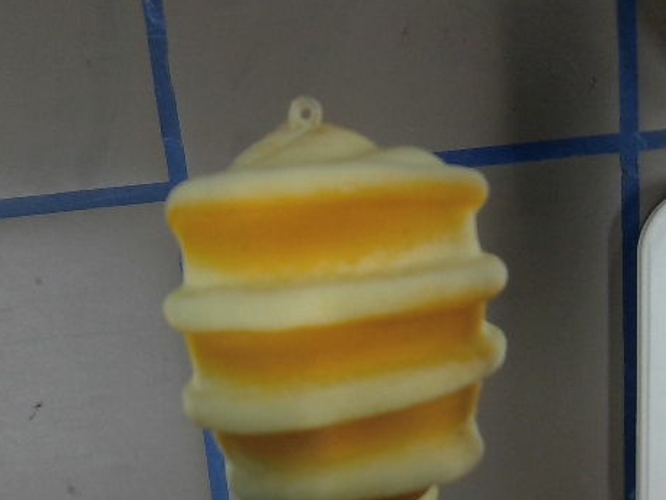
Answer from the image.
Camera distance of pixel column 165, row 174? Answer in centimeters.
35.0 cm
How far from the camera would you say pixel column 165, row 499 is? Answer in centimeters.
37.5 cm
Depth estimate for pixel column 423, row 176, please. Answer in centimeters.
11.0 cm
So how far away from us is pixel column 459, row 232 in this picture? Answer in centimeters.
11.6 cm
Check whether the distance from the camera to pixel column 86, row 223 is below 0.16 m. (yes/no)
No
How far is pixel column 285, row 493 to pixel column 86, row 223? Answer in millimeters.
275 mm
